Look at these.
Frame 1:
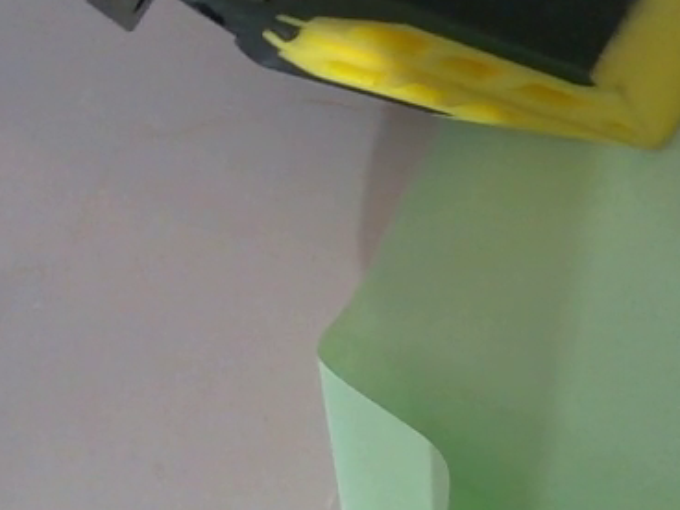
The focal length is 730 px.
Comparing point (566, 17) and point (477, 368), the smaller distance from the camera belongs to point (566, 17).
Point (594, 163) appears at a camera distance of 12.3 centimetres.
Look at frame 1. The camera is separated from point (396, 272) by 13.9 centimetres.
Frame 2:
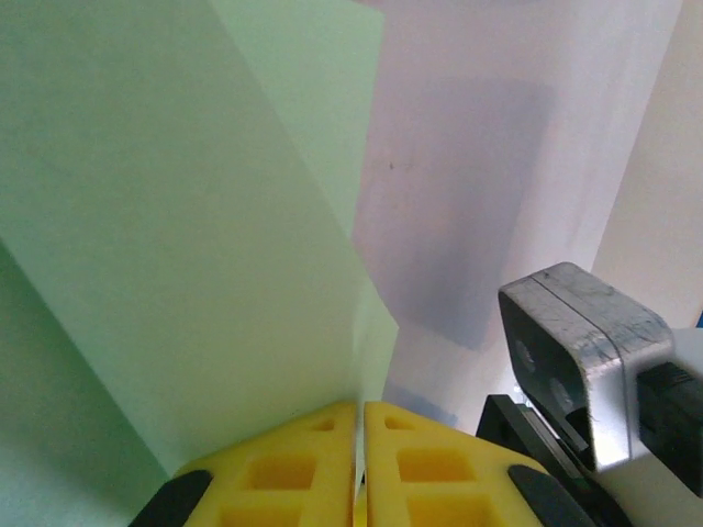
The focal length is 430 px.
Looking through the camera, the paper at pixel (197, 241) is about 7.0 centimetres away.
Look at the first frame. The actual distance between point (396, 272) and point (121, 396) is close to 7.5 centimetres.
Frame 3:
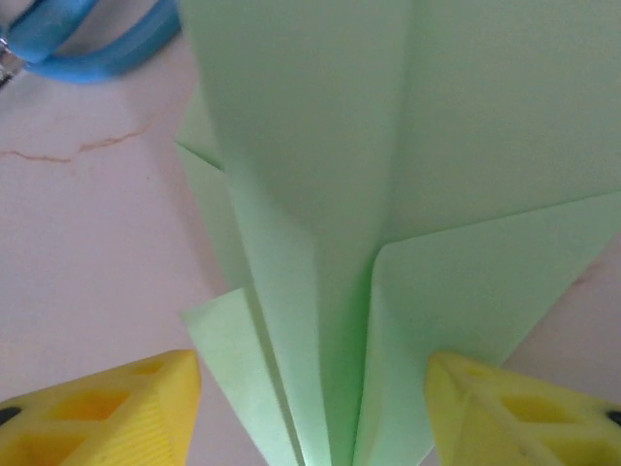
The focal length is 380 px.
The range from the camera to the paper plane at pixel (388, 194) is 9.2 centimetres.
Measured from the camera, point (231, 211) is 10.8 centimetres away.
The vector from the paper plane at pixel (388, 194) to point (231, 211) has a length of 4.4 centimetres.
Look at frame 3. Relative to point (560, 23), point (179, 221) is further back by 3.9 centimetres.
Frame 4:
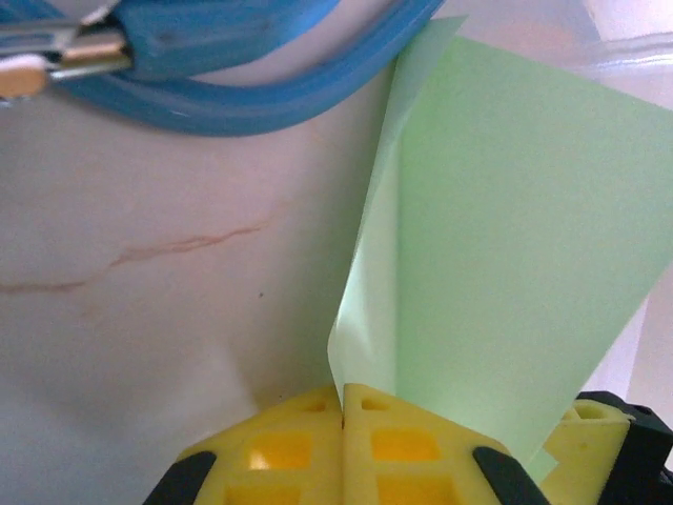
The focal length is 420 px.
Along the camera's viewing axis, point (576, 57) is 19.6 centimetres out.
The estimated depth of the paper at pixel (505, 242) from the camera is 10.6 centimetres.
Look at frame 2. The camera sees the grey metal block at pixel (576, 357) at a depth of 9.9 centimetres.
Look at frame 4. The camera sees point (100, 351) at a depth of 6.3 centimetres.
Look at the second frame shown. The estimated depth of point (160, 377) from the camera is 7.2 centimetres.
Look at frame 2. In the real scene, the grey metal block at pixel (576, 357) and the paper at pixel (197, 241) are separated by 8.6 centimetres, point to point.
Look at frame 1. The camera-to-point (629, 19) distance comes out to 8.3 centimetres.
